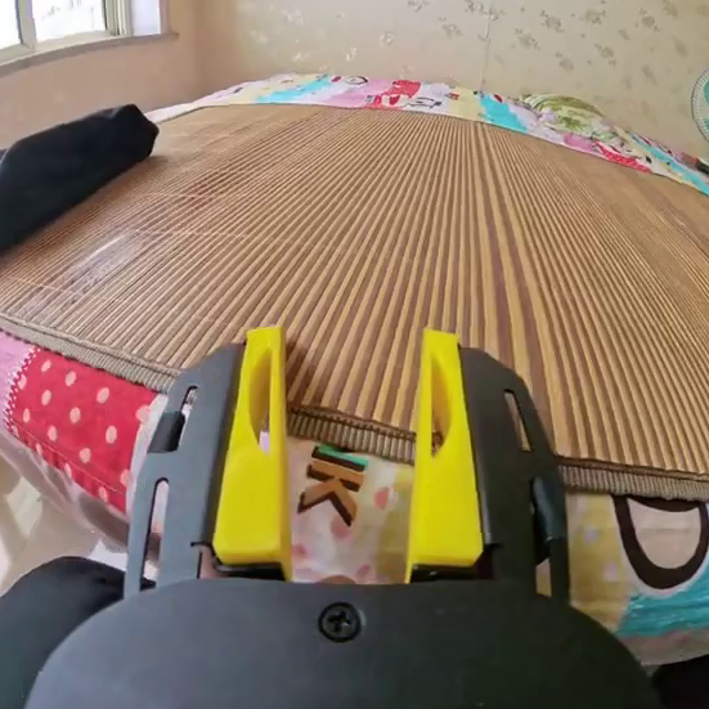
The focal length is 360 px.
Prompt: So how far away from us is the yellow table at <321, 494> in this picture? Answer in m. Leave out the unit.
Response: No yellow table in view.

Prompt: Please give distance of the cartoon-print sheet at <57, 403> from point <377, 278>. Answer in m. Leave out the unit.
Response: 0.240

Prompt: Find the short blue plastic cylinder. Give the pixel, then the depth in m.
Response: Not in view.

